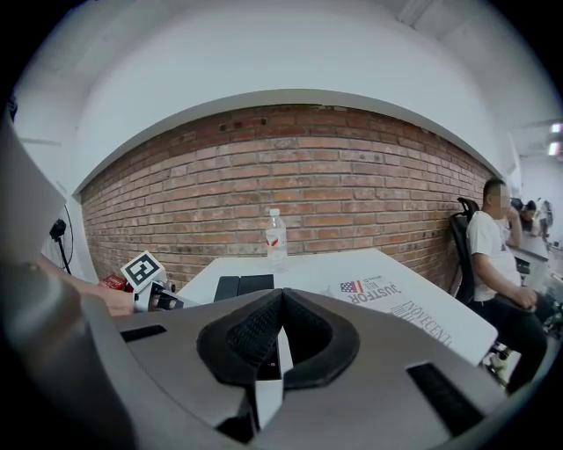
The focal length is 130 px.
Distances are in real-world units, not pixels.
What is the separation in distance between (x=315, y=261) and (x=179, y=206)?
2.368 ft

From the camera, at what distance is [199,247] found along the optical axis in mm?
625

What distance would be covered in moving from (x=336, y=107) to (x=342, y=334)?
31.22 inches

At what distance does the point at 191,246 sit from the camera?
0.626 meters

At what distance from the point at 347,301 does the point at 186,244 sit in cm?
76.1

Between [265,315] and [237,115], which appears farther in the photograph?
[237,115]

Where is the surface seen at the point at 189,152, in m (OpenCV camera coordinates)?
(-0.470, -0.363, 0.545)

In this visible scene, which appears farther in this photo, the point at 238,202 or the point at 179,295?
the point at 238,202

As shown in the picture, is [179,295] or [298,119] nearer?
[179,295]

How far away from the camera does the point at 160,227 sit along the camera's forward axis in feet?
2.016

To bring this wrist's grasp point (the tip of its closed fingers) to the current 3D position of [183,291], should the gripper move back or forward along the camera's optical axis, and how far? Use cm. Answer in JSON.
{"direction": "forward", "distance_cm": 24.7}

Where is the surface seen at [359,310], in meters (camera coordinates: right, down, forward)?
(0.047, 0.054, 0.067)

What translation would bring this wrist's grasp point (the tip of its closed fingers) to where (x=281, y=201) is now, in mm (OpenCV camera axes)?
(0, -152, 472)

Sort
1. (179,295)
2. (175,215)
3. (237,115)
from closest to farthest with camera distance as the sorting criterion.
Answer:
(179,295), (237,115), (175,215)

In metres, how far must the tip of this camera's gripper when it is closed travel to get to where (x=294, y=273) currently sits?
0.383

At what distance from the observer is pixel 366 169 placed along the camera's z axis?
1.785 feet

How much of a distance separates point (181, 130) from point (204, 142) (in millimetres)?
190

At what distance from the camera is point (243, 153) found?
54.7 centimetres

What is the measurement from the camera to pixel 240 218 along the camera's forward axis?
1.956 feet

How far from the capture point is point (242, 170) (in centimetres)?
55.8

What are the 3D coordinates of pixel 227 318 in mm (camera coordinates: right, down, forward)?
(-30, 51, 60)

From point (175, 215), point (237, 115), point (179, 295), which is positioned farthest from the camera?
point (175, 215)

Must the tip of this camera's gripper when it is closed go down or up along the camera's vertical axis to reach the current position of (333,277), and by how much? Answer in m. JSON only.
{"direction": "down", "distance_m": 0.128}

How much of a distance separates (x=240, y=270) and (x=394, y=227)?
78.6 cm

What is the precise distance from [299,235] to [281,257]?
0.605 ft

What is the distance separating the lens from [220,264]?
1.794ft

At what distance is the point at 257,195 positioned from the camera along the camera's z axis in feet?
1.892
